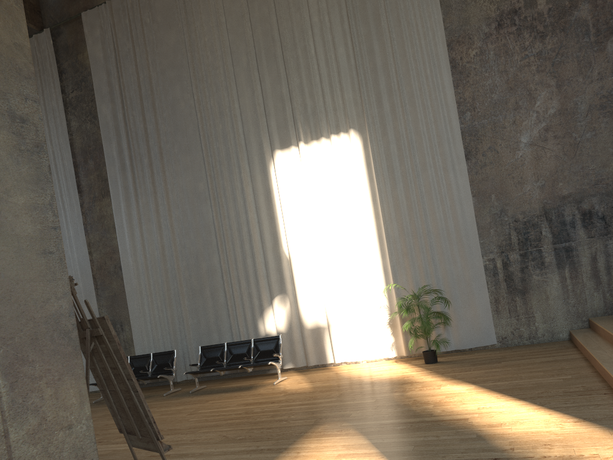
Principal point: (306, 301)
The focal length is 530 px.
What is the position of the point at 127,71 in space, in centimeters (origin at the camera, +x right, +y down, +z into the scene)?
(-396, -509, 1166)

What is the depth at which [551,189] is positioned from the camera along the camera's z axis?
8.94m

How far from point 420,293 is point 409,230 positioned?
1424 mm

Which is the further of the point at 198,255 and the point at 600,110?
the point at 198,255

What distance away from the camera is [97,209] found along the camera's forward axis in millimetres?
12399

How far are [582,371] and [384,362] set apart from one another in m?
3.96

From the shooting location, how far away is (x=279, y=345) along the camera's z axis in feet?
32.4

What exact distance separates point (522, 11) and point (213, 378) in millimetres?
8502

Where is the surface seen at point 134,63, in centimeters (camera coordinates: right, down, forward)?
(-377, -521, 1153)

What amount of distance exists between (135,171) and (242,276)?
350 centimetres

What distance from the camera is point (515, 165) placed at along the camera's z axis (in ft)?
29.9

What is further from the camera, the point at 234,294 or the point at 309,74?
the point at 234,294

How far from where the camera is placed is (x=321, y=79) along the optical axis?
10054mm

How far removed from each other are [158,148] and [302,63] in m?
3.61

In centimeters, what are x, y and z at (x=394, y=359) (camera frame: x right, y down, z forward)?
(168, 112, 1009)

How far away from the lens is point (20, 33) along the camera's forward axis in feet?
10.6

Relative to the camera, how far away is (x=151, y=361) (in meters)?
11.0

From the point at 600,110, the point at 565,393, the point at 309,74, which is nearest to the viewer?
the point at 565,393

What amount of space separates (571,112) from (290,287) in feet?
19.2

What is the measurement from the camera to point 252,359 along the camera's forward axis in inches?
394

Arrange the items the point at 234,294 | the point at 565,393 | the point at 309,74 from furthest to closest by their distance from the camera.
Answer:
the point at 234,294 → the point at 309,74 → the point at 565,393

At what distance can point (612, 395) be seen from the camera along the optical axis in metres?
5.17
